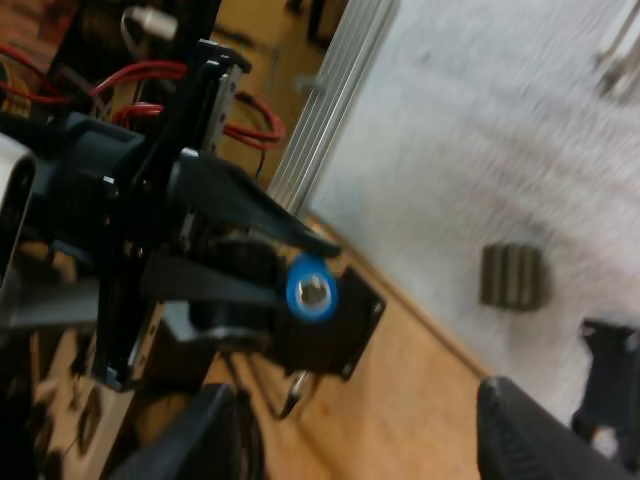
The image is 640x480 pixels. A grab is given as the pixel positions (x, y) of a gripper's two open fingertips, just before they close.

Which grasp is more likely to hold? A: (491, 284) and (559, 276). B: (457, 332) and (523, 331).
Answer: A

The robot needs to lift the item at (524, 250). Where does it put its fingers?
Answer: [[510, 239], [539, 326]]

